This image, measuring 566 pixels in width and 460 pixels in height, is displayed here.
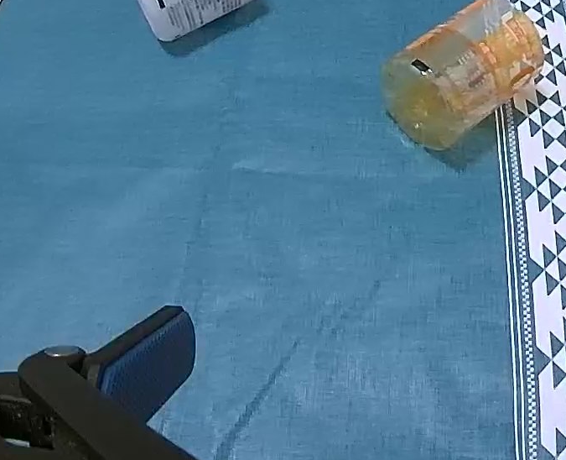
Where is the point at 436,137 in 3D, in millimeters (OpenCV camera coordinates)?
(84, -51, 333)

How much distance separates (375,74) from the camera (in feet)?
1.213

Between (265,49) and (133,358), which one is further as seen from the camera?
(265,49)

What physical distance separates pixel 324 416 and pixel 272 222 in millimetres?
106

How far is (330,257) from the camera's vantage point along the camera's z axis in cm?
31.5

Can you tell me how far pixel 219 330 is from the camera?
30.4 centimetres

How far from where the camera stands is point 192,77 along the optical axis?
38.6 cm

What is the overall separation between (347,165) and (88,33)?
0.226m

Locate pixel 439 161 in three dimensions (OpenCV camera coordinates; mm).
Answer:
(87, -38, 338)

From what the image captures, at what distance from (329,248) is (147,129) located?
137 millimetres

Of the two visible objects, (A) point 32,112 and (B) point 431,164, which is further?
(A) point 32,112

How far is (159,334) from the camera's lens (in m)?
0.113

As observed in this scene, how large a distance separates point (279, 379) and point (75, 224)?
0.483 ft

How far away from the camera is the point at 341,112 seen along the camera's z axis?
35.9 centimetres

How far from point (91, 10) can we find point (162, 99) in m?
0.122

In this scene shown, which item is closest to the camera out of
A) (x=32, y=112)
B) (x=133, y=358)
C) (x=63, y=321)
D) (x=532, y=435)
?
(x=133, y=358)

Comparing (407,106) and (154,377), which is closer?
(154,377)

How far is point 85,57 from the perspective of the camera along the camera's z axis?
410 mm

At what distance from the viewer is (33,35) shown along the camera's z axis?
1.419 feet

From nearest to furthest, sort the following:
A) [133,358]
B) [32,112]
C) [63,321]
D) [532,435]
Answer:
[133,358] < [532,435] < [63,321] < [32,112]

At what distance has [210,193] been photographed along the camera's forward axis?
0.342 meters

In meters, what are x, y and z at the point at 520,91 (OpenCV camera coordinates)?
(0.145, -0.085, 0.357)

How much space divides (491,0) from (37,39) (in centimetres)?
32.5
